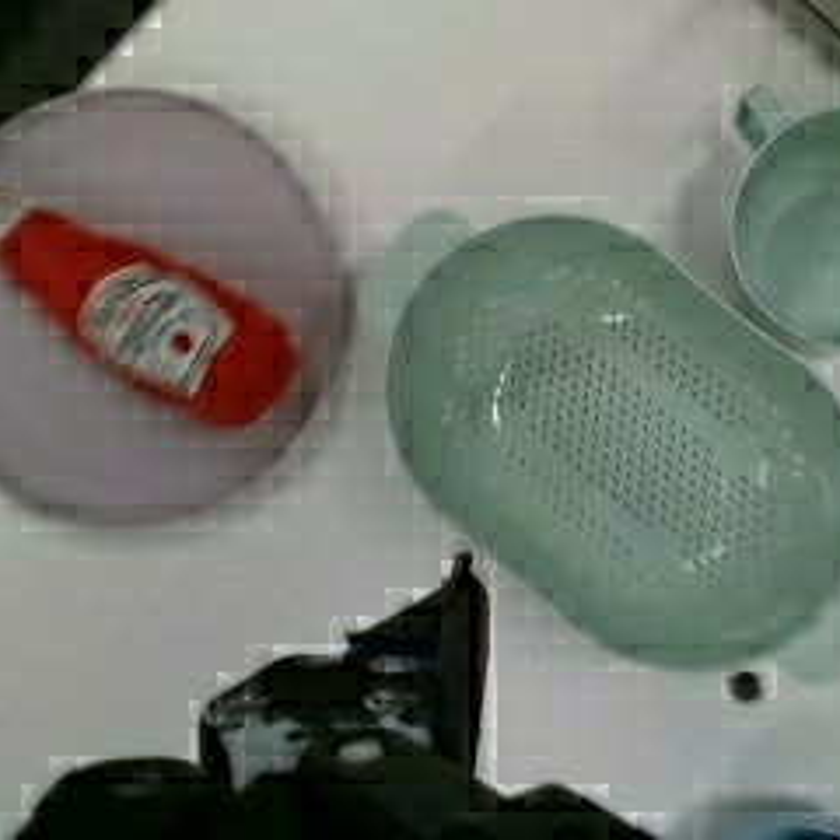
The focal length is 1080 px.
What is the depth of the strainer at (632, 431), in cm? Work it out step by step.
Real size ≈ 17.0 cm
Edges: (521, 573), (729, 309)
Size in the image = √((729 − 521)² + (573 − 309)²) = 336 px
Distance from the camera = focal length × real size ÷ size in the image = 1080 × 17.0 ÷ 336 = 54.6 cm
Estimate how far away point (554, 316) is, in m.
0.550
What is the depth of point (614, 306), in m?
0.550
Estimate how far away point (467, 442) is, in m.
0.546
